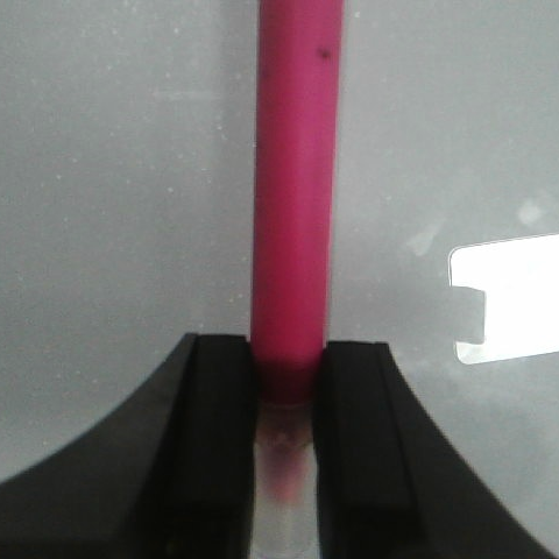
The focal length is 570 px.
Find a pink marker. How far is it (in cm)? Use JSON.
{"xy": [299, 29], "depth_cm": 8.9}
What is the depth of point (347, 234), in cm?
15.8
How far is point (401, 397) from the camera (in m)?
0.096
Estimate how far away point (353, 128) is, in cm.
15.1
